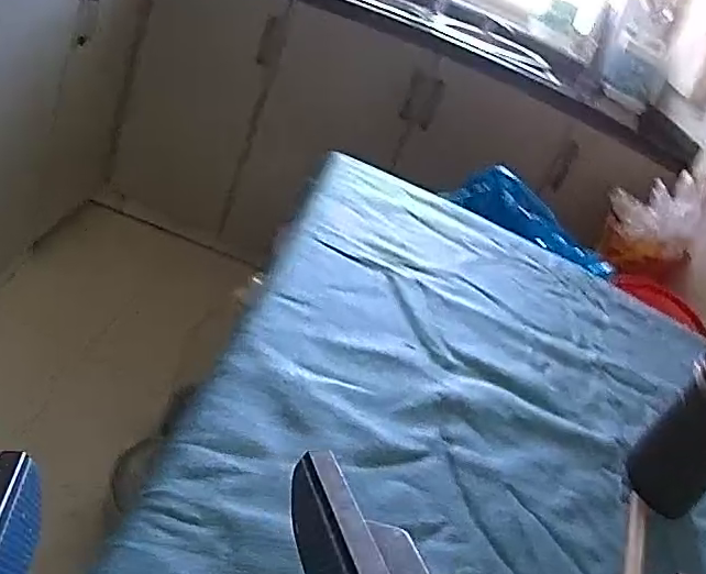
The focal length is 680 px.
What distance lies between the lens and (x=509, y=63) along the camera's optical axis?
1589 millimetres

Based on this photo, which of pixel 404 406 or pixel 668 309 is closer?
pixel 404 406

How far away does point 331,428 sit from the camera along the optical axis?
391mm

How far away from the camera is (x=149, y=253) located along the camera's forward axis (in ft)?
5.701

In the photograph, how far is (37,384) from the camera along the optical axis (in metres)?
1.215

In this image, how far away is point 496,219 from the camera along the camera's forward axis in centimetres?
114.7

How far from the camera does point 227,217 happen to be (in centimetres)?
182.9

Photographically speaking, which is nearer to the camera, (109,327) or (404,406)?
(404,406)

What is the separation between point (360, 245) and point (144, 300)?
1087 millimetres

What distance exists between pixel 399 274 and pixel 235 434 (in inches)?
10.77

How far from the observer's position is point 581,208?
168.3 centimetres

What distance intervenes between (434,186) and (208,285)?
25.10 inches

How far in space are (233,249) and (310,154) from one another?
0.364 metres

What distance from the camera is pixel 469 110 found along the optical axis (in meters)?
1.614

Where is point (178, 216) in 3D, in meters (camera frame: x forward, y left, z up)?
(1.852, 0.486, 0.201)

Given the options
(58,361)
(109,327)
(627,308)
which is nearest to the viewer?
(627,308)

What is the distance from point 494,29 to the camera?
77.72 inches

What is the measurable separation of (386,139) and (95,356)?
2.876 ft

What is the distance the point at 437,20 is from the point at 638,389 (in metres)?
1.427

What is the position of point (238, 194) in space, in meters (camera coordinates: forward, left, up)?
(1.794, 0.305, 0.251)

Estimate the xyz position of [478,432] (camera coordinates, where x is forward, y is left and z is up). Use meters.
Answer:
(0.450, -0.089, -0.097)

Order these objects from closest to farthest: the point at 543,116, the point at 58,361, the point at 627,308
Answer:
the point at 627,308 → the point at 58,361 → the point at 543,116

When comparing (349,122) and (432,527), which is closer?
(432,527)
